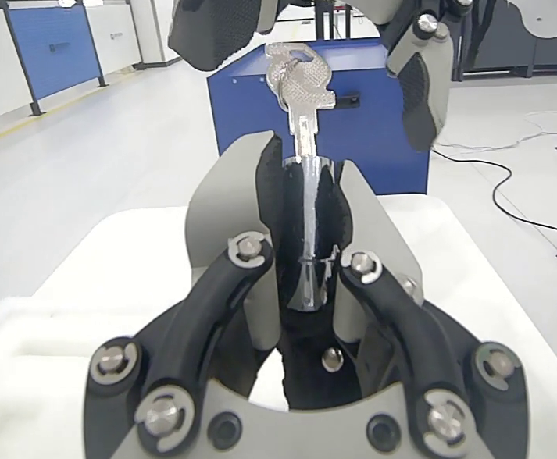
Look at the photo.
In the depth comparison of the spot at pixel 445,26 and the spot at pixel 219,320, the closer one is the spot at pixel 219,320.
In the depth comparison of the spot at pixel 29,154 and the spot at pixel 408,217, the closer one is the spot at pixel 408,217.
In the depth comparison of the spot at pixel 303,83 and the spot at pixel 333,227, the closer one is the spot at pixel 333,227.
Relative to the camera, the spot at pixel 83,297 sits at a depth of 50.5 centimeters.
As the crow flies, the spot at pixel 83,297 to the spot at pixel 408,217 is 47.4 centimeters.
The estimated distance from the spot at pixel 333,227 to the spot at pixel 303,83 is 6.5 centimeters.
